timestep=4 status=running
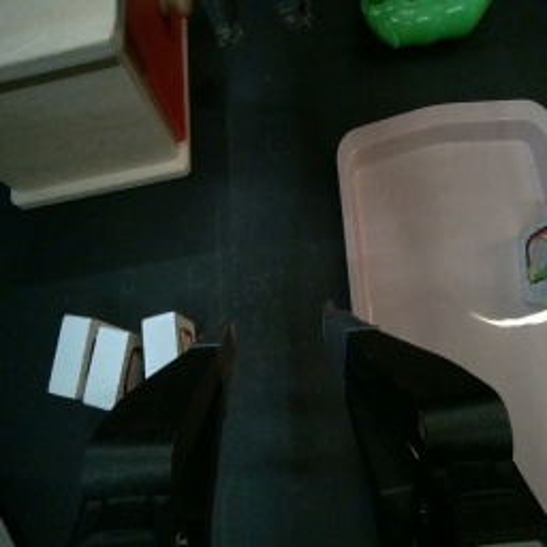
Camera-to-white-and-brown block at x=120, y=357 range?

About 0.188 meters

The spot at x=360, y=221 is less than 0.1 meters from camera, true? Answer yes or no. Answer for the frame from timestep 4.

No

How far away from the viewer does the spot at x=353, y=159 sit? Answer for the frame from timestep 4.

About 0.221 meters

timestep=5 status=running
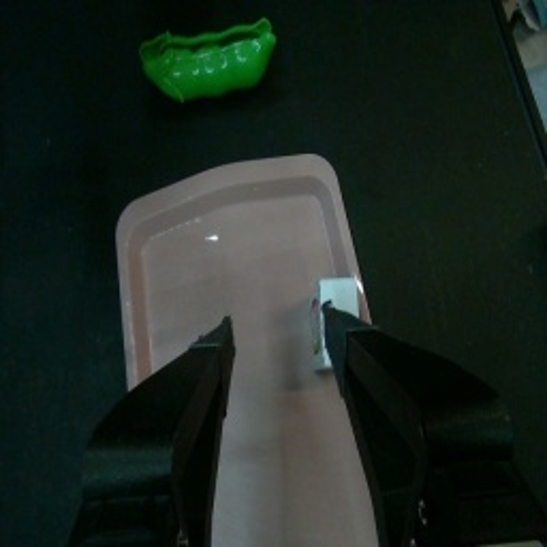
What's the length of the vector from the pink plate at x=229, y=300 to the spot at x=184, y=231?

About 0.043 meters

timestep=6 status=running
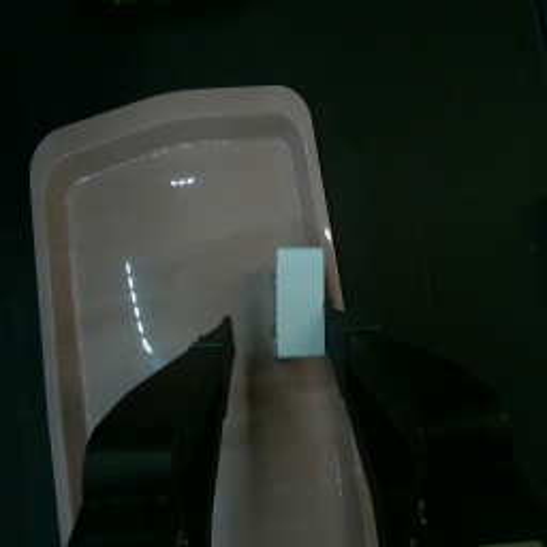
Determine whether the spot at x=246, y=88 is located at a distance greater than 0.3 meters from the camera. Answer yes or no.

No

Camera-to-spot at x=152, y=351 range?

About 0.155 meters

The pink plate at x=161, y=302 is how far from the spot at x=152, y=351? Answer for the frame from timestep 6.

About 0.017 meters

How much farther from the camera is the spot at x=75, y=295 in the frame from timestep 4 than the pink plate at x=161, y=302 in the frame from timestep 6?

0.072 meters

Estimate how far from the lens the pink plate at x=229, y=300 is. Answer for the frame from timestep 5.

About 0.198 meters

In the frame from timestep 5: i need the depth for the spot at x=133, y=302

About 0.192 meters

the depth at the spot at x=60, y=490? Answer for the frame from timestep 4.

About 0.207 meters

